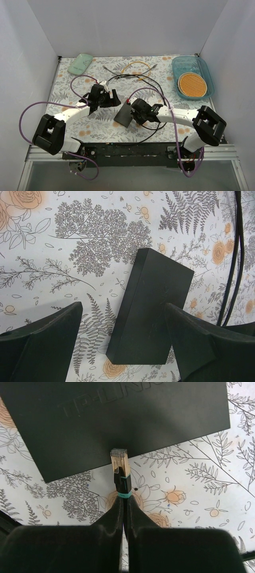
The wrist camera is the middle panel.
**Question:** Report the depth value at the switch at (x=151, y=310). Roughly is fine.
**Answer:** 0.22 m.

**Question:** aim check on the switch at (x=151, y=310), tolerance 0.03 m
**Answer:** No.

